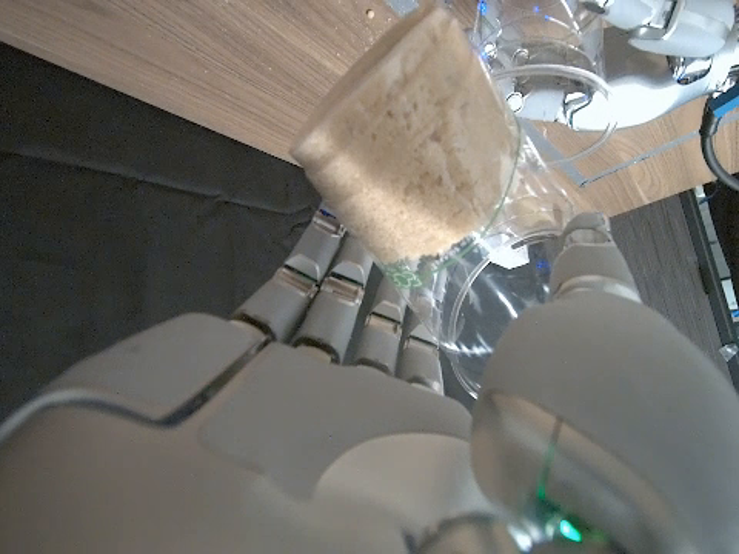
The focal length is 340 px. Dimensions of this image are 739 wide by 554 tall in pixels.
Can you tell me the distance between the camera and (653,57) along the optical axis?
0.705 feet

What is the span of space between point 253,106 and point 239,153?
0.076m

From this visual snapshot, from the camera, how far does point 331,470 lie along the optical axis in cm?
5.7

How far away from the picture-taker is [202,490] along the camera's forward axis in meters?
0.052

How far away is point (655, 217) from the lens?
1.585m

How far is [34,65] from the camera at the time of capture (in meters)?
0.382

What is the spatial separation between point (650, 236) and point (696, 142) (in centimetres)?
141.5

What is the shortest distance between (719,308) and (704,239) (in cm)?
30.7

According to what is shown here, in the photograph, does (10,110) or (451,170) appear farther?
(10,110)

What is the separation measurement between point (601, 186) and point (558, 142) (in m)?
0.211

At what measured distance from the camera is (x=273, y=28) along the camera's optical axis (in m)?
0.339

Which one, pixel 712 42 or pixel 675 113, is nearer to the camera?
pixel 712 42

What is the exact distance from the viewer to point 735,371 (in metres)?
1.298

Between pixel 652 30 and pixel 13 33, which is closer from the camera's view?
pixel 652 30

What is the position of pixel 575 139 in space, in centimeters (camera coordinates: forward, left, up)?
(49.0, -31.3, 19.4)

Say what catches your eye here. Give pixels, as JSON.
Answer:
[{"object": "clear cup", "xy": [545, 63]}]

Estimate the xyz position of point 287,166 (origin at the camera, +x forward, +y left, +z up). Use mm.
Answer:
(524, 116, 148)

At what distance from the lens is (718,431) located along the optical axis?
0.138ft
